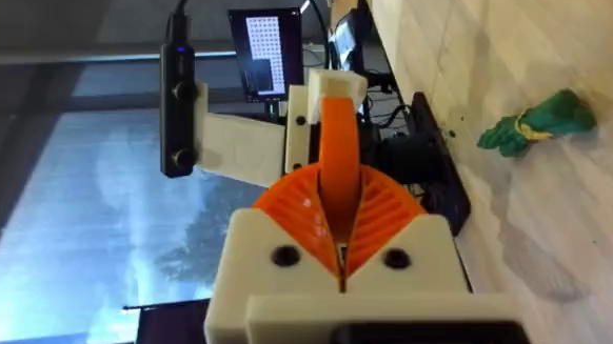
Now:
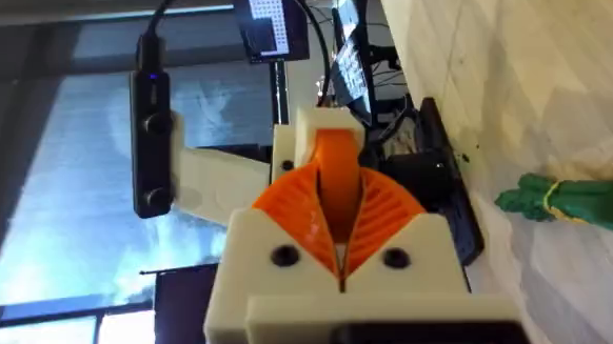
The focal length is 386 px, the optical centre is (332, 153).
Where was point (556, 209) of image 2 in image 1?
[525, 126]
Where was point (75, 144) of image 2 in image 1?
[66, 178]
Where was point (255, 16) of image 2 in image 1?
[254, 57]
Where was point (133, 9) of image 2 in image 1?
[134, 53]
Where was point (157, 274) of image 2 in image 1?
[141, 309]
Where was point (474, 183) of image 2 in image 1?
[460, 156]
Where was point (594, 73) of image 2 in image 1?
[548, 21]
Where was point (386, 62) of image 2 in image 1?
[379, 87]
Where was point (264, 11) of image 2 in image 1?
[264, 52]
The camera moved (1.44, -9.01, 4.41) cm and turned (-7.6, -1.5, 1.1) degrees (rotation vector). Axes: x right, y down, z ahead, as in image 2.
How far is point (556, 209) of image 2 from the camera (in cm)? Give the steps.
Same point in image 1: (525, 126)
Lens distortion: small
Corrected for the turn = (525, 126) rotated by (7.6, 1.5, -1.1) degrees = (541, 69)
Parallax in y = 69 - 209 = -140 px
Pixels from centre = 69 - 153 = -84 px
Depth = (focal length * move down - pixels from centre * move ahead) / parallax = (386 * (-9.01) - (-84) * 4.41) / (-140) = (-3477.86 - (-370.44)) / (-140) = -3107.42 / (-140) = 22.2 cm
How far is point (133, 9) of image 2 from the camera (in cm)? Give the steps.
Same point in image 1: (134, 53)
Lens distortion: small
Corrected for the turn = (134, 53) rotated by (7.6, 1.5, -1.1) degrees = (136, 2)
Parallax in y = 2 - 9 = -7 px, too small to triangulate
Depth: about 324.1 cm
